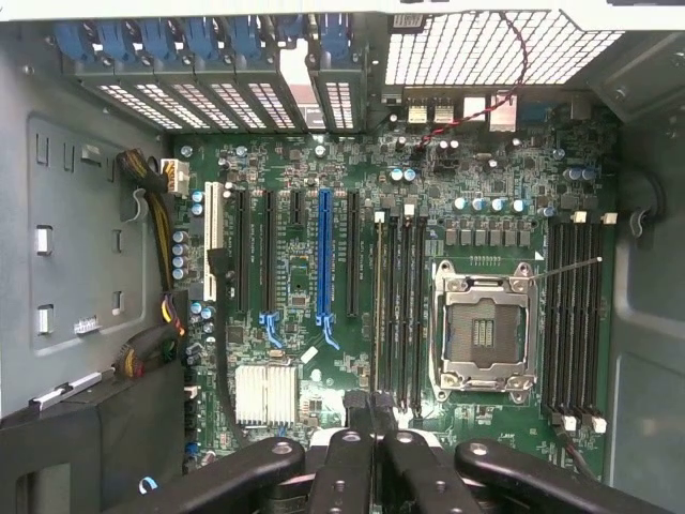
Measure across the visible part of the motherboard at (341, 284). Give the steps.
True size ≈ 31.8 cm
Edges: (175, 280), (610, 291)
Size in the image = √((610 − 175)² + (291 − 280)²) = 435 px
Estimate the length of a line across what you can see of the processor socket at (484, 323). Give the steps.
True size ≈ 8.3 cm
Edges: (483, 391), (486, 275)
Size in the image = √((486 − 483)² + (391 − 275)²) = 116 px
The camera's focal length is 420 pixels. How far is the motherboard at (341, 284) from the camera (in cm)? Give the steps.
Depth = focal length × true size ÷ size in the image = 420 × 31.8 ÷ 435 = 30.7 cm
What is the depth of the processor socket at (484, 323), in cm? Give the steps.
Depth = focal length × true size ÷ size in the image = 420 × 8.3 ÷ 116 = 30.1 cm
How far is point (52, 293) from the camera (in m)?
0.205
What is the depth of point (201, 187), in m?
0.314
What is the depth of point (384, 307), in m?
0.308
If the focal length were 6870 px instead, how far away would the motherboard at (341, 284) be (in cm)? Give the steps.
Depth = focal length × true size ÷ size in the image = 6870 × 31.8 ÷ 435 = 502.2 cm
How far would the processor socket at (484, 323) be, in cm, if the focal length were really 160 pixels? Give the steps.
Depth = focal length × true size ÷ size in the image = 160 × 8.3 ÷ 116 = 11.4 cm
